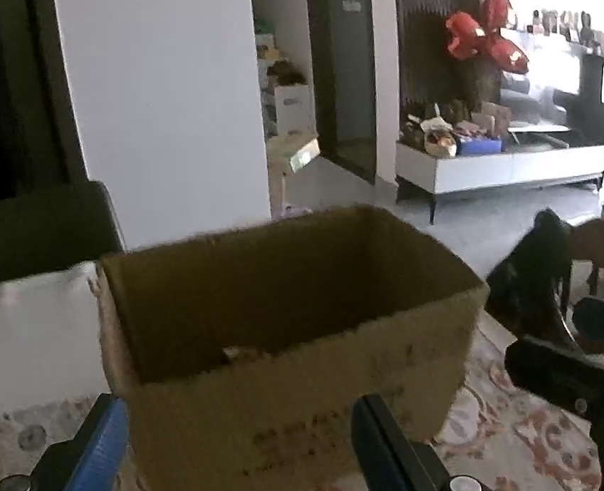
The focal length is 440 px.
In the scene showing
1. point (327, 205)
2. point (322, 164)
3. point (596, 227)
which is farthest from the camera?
point (322, 164)

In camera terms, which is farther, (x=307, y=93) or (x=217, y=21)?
(x=307, y=93)

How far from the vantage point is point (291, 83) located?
3540mm

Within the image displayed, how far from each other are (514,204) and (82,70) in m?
2.607

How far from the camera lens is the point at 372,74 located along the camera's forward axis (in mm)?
2636

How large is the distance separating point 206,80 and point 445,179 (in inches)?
57.26

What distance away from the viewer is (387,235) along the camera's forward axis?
36.2 cm

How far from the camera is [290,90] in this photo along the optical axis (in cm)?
342.0

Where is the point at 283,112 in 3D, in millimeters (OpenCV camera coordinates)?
(-127, -1083, 3474)

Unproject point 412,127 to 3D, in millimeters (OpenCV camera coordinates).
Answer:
(640, -675, 2405)

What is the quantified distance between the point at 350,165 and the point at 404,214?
35.67 inches

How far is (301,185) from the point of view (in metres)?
3.015

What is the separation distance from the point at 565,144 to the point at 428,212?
1.314m

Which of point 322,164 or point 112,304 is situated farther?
point 322,164

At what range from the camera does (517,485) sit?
0.910 ft

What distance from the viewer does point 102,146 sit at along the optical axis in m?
1.226

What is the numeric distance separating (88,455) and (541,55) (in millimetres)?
3446

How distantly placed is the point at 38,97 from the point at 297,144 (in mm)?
1220

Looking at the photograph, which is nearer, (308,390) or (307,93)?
(308,390)

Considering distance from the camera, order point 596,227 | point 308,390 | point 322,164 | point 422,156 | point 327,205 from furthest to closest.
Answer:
point 322,164
point 327,205
point 422,156
point 596,227
point 308,390

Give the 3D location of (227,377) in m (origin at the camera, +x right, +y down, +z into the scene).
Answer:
(-0.035, 0.063, 0.200)

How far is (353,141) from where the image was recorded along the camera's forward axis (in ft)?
10.664

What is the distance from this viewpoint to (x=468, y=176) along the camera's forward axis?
2.327 m
